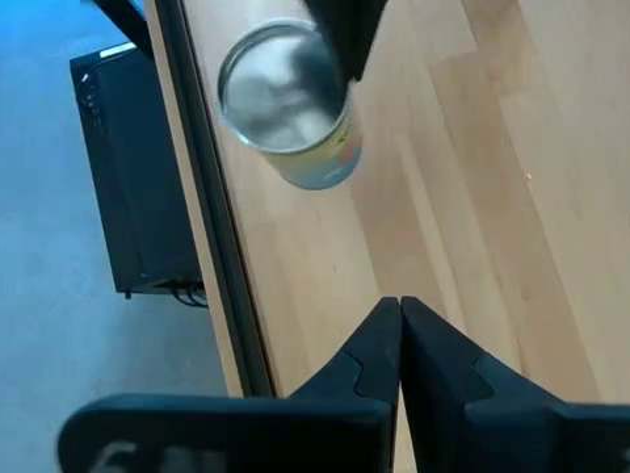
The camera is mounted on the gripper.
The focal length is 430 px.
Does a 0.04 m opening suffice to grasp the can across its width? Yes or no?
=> No
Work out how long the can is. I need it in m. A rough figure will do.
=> 0.11 m
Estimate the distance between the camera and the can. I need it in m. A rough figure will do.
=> 0.22 m
